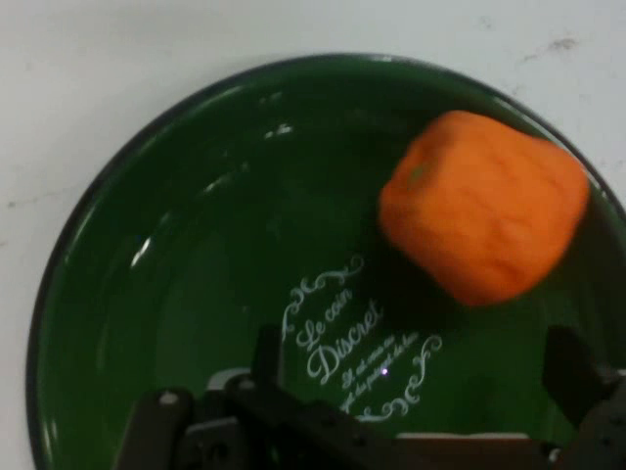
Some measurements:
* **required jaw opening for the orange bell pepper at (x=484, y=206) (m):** 0.059
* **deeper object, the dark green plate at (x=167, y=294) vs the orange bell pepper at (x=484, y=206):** dark green plate
